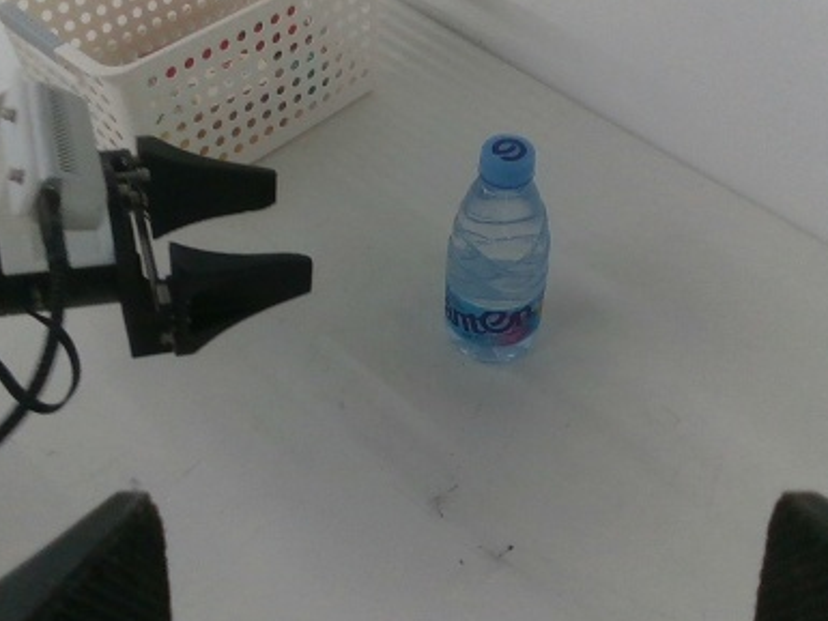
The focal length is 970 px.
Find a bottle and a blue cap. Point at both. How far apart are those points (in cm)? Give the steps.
Bottle: pixel (502, 239), depth ≈ 57.8 cm
Blue cap: pixel (506, 153), depth ≈ 55.8 cm
Offset across the image ≈ 4.8 cm
Depth offset = 57.8 - 55.8 = 2.0 cm
Total distance = sqrt(offset across the image^2 + depth offset^2) = sqrt(4.8^2 + 2.0^2) = 5.2 cm
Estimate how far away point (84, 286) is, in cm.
44.3
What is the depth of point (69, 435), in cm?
62.8
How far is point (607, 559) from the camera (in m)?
0.58
